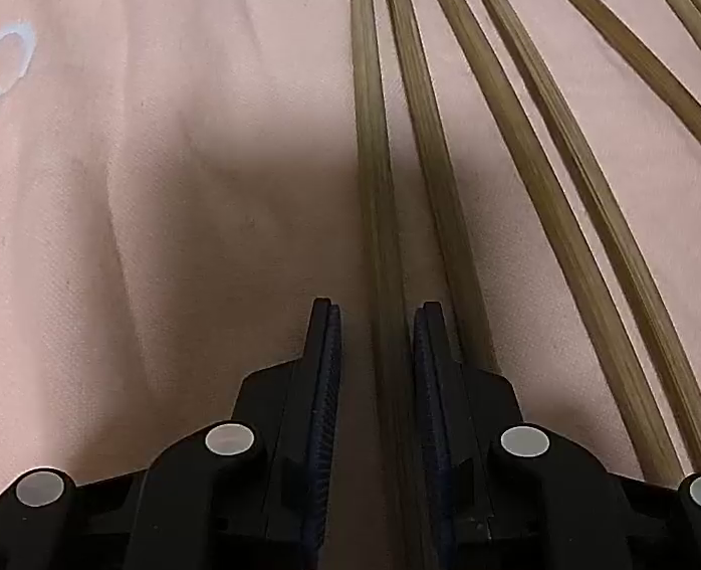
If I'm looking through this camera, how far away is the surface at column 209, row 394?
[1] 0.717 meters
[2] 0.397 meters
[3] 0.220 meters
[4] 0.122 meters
[4] 0.122 meters
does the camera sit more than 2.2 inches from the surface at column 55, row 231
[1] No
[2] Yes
[2] Yes
